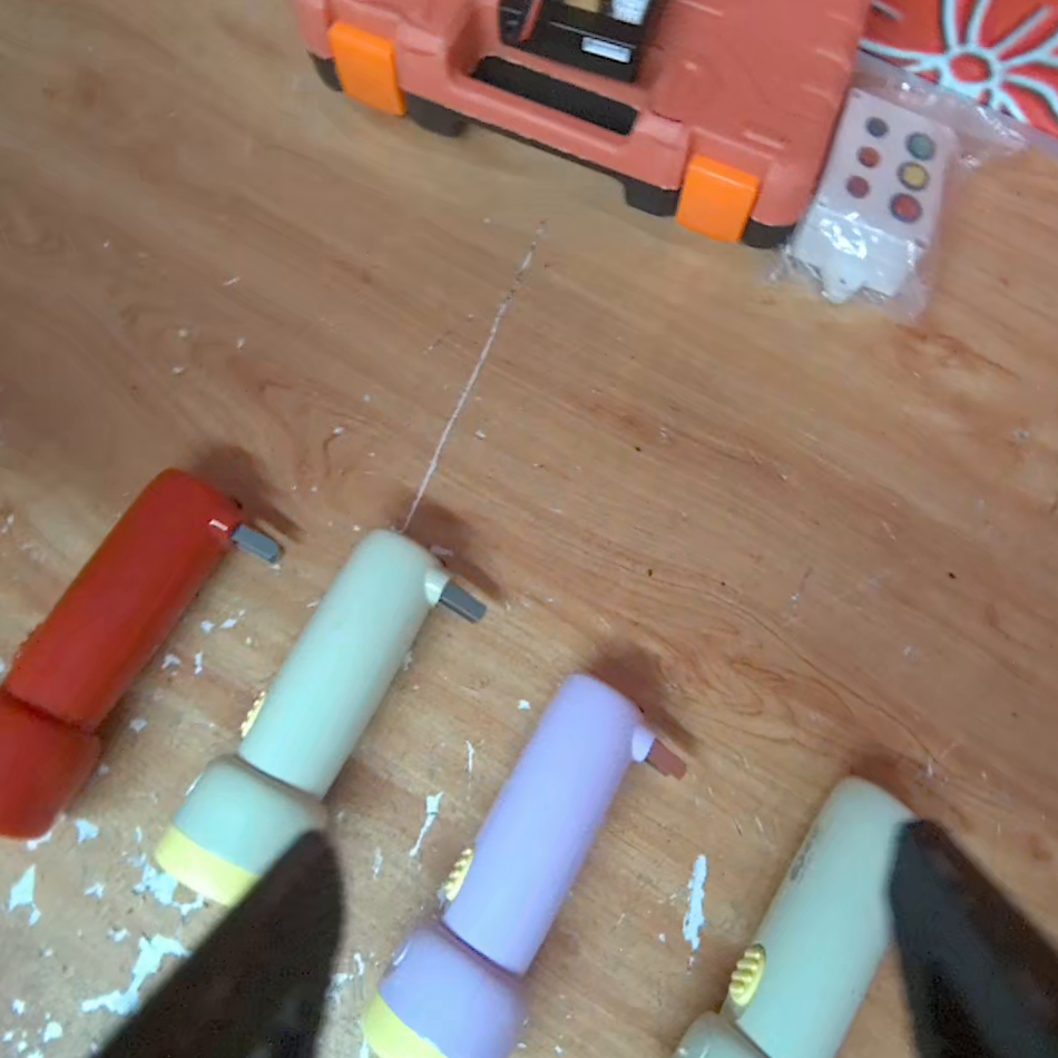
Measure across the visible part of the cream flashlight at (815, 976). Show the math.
Real span ≈ 4.0 cm
Opposite edges: (748, 947), (864, 998)
Span in pixels = sqrt((864 - 748)^2 + (998 - 947)^2) = 127 px
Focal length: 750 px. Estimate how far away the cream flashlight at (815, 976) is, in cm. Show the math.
Distance = focal length * real span / span in pixels = 750 * 4.0 / 127 = 23.6 cm
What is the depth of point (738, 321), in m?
0.376
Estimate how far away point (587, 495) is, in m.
0.334
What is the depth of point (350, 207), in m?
0.383
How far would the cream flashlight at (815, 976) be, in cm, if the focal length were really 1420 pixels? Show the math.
Distance = focal length * real span / span in pixels = 1420 * 4.0 / 127 = 44.7 cm
